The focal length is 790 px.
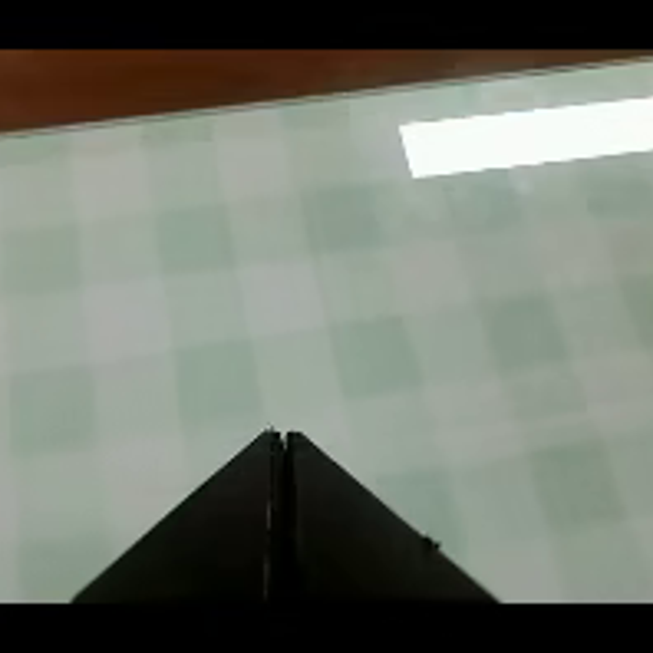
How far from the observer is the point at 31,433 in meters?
0.357

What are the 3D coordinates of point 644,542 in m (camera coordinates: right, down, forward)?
(0.144, 0.098, 0.362)

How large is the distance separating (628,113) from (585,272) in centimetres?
11.0

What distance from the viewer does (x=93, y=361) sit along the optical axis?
37.4cm

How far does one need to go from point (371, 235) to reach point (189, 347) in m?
0.111

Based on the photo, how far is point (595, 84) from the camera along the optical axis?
461 mm

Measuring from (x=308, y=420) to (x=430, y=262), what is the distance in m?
0.107

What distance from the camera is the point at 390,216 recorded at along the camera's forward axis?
419mm

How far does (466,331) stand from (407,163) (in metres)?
0.101

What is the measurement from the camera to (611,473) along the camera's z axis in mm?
374

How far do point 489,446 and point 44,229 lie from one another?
246 mm

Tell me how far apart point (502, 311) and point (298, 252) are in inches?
4.25

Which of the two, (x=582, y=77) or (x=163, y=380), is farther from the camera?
(x=582, y=77)

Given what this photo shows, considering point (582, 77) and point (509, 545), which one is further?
point (582, 77)

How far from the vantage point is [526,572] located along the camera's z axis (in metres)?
0.352

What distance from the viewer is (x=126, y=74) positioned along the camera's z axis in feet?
1.457

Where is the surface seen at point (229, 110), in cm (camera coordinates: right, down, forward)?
(-5.4, -12.0, 44.0)

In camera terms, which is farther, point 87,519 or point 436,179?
point 436,179

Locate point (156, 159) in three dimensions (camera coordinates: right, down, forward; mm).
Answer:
(-91, -89, 423)

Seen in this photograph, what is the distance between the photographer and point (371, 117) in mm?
441

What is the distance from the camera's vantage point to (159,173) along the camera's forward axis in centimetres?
42.0
